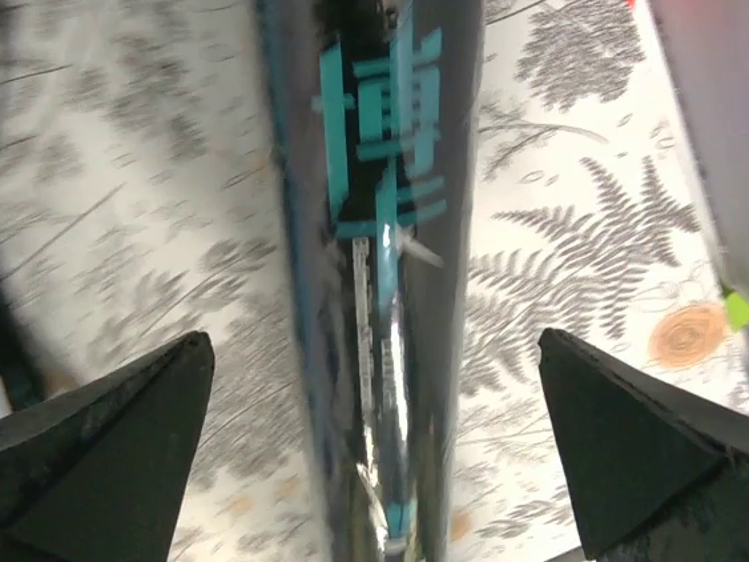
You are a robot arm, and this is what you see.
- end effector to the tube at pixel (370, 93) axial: 0.048 m
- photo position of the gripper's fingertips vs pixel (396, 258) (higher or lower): lower
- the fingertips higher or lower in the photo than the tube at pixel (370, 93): lower
